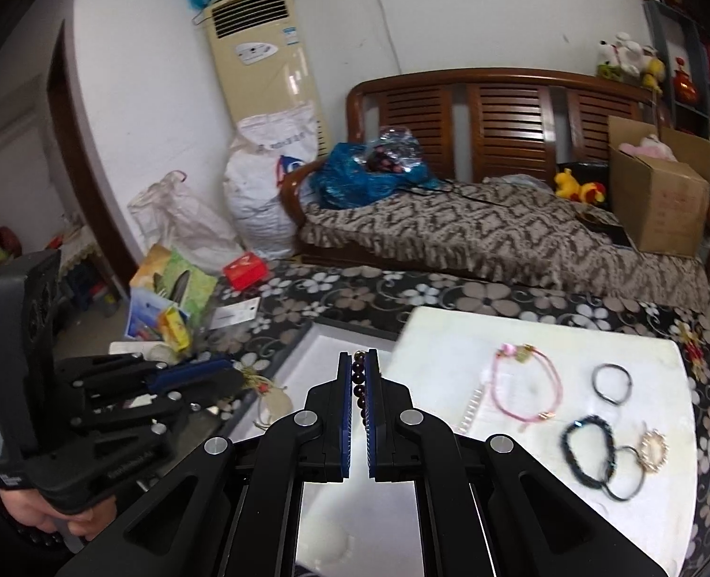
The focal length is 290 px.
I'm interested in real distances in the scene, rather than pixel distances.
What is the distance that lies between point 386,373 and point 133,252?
4.746 ft

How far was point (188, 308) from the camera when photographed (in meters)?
0.487

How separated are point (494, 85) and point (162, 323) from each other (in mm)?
1468

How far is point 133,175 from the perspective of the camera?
0.953 meters

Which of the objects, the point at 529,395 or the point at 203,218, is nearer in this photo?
the point at 529,395

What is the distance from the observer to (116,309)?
1820 millimetres

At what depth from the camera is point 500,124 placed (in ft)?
3.313

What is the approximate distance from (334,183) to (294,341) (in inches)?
33.98

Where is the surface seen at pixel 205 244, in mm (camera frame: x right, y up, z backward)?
(-684, 202, -1194)

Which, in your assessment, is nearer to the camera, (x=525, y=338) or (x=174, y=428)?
(x=174, y=428)

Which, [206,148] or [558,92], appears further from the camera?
[206,148]

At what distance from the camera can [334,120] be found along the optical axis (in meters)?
1.443

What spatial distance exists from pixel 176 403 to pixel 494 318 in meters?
0.297

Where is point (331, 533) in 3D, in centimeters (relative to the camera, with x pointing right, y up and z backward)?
(-1.9, -18.1, -15.8)

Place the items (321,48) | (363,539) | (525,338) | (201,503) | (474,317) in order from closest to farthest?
(201,503) → (363,539) → (525,338) → (474,317) → (321,48)

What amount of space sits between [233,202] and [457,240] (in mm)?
833

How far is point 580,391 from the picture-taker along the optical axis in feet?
0.621

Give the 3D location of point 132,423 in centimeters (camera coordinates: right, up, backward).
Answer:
(-10.5, -6.3, -9.6)

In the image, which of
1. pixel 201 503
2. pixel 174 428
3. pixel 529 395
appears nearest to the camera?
pixel 201 503

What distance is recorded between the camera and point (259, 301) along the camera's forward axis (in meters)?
0.593

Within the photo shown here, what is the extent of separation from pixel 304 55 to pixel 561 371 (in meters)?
1.687

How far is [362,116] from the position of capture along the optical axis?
1340 mm

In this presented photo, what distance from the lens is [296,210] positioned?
112.0cm
